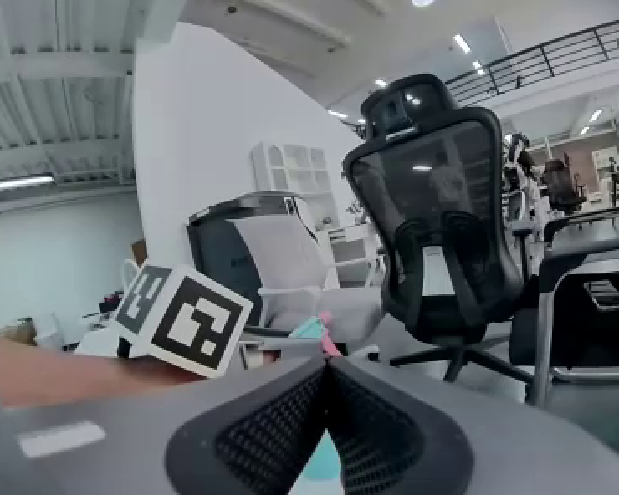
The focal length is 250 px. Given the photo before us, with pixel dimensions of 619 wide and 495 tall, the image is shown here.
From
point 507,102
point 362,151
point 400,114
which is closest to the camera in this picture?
point 400,114

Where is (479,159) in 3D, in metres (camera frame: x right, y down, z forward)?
(0.463, -0.238, 0.578)

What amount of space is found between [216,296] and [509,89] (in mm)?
5842

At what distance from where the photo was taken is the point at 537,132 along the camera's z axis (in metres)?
3.618

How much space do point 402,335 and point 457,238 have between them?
2.566 ft

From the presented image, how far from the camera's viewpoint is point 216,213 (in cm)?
130.2

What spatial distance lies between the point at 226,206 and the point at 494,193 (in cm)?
117.8

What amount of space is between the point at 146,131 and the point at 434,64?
604.0cm

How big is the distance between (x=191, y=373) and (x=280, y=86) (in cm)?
387.5

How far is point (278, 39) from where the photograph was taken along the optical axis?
4.888 metres

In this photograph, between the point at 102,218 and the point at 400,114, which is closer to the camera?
the point at 400,114

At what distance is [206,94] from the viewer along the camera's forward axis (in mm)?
2401

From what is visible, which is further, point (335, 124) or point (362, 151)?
point (335, 124)

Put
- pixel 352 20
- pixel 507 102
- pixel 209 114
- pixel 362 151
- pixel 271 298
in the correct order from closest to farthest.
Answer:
pixel 362 151 → pixel 271 298 → pixel 209 114 → pixel 507 102 → pixel 352 20

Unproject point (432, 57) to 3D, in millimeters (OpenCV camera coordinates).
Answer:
(2742, -4300, 4441)

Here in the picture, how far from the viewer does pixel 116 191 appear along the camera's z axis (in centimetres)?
376.8

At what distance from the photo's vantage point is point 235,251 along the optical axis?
4.275 ft

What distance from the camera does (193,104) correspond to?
2.260 metres

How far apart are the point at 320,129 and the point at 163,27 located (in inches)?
105.30

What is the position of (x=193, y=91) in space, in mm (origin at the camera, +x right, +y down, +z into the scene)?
(-1253, -1634, 2278)

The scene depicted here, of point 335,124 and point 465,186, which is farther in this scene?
point 335,124

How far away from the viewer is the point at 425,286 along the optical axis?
28.73 inches

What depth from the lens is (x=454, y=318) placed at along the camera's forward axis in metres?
0.689
